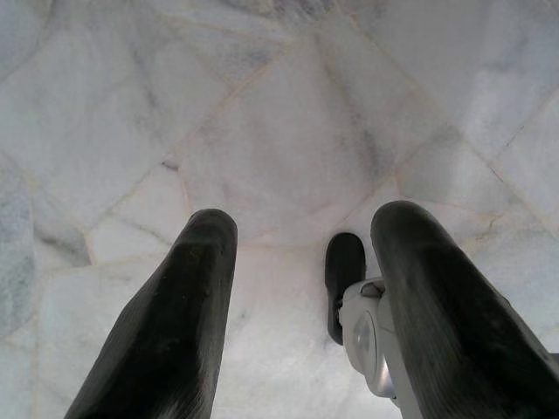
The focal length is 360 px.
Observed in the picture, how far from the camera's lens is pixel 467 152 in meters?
0.652

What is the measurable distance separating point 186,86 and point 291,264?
1.257 feet

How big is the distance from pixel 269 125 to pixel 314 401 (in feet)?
1.675

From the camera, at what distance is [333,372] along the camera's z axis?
2.106ft

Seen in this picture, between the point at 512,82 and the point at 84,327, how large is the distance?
91.8 centimetres

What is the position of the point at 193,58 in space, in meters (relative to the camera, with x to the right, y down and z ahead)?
(-0.169, -0.286, 0.657)

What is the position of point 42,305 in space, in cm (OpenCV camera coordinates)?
(-44.8, 17.4, 65.0)

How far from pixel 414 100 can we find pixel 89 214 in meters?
0.638

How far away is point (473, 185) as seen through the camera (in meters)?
0.651

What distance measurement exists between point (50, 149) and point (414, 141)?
678mm

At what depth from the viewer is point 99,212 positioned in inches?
25.66

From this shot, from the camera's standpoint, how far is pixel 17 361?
2.129ft

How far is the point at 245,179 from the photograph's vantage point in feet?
2.133

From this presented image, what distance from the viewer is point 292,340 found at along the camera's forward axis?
2.107ft

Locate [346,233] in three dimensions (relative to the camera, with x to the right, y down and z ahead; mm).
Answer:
(113, 41, 643)

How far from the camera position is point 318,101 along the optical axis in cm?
65.3

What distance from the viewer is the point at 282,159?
25.61 inches
